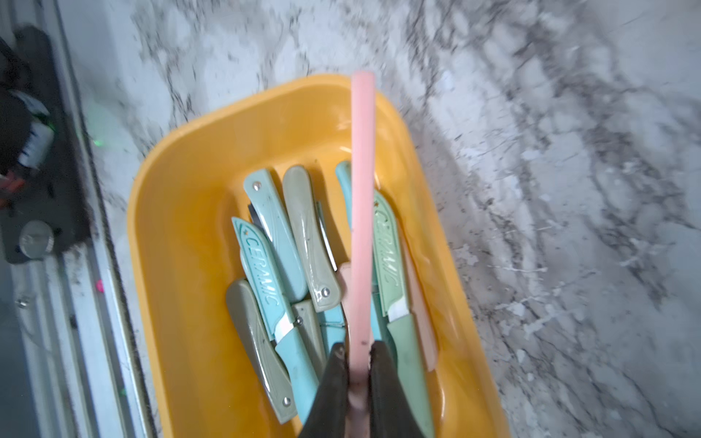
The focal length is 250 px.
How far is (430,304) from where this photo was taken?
0.17m

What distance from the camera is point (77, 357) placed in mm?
205

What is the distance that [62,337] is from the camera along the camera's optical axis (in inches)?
8.18

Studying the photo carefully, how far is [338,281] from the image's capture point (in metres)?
0.17

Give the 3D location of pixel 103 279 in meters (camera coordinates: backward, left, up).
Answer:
(-0.210, 0.213, -0.049)

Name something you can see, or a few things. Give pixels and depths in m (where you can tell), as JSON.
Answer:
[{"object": "yellow storage box", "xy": [152, 227], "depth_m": 0.144}, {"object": "bare table", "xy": [569, 190], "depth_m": 0.178}, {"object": "pink fruit knife", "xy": [362, 212]}]

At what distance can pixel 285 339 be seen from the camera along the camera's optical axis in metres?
0.16

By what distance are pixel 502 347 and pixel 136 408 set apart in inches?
11.31

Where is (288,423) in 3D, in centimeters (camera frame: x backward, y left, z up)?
(-17.8, 4.6, -13.9)

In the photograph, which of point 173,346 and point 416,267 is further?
point 416,267

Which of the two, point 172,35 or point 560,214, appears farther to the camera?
point 172,35

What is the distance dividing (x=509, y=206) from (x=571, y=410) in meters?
0.14

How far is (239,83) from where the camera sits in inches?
8.37

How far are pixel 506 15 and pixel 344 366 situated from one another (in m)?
0.26

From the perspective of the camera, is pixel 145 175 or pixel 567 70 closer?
pixel 145 175

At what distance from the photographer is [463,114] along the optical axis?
190mm

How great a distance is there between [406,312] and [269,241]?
0.11 meters

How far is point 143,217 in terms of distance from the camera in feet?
0.46
